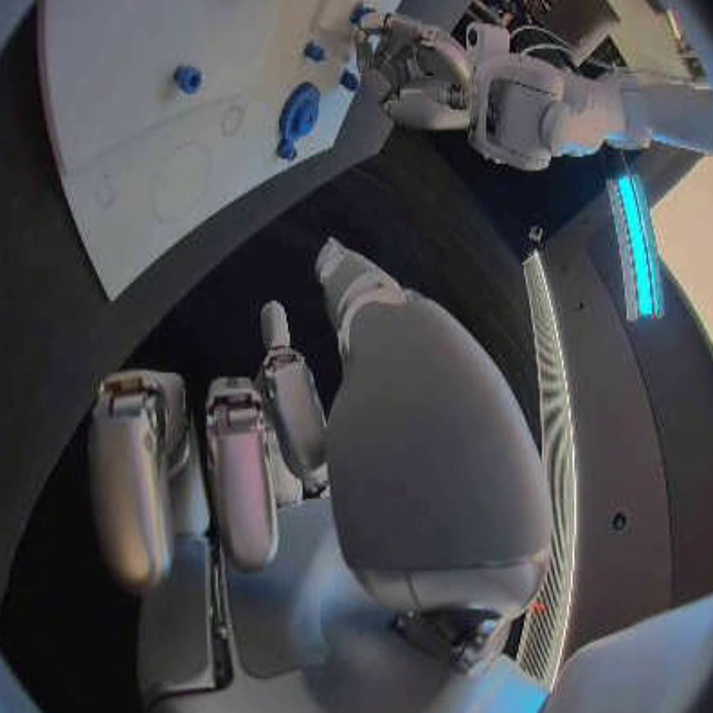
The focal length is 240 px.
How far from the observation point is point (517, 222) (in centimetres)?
217.9

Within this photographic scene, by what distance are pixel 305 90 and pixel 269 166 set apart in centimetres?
9.1

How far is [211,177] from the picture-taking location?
18.3cm

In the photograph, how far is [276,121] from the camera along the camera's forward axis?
0.21m

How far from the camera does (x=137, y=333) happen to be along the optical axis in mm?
210

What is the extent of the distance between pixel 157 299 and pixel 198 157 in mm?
143

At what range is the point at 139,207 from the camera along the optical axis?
0.13 metres

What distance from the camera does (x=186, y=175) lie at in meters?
0.15

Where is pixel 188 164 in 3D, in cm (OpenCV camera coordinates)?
(-13.8, -12.8, 14.7)

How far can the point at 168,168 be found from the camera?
130 mm

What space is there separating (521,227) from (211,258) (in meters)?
2.98

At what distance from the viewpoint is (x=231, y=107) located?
14.5 cm

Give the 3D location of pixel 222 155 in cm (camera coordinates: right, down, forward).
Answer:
(-12.4, -15.2, 17.7)

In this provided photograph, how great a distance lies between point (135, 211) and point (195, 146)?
6.3cm

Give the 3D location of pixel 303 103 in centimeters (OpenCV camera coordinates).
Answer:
(-5.5, -22.2, 20.6)

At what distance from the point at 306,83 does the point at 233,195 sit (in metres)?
0.13

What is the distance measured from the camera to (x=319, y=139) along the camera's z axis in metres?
0.32

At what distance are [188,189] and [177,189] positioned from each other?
0.01m
